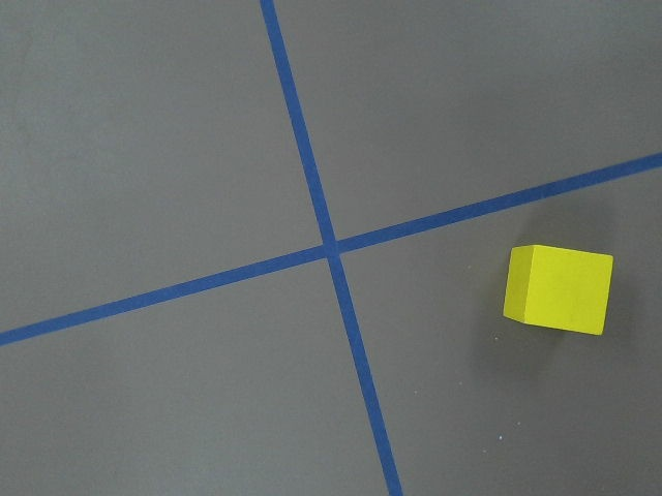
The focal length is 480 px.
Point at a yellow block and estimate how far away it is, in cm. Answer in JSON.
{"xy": [559, 288], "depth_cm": 30.2}
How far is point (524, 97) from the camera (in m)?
0.354
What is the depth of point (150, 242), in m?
0.373
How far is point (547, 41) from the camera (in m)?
0.354
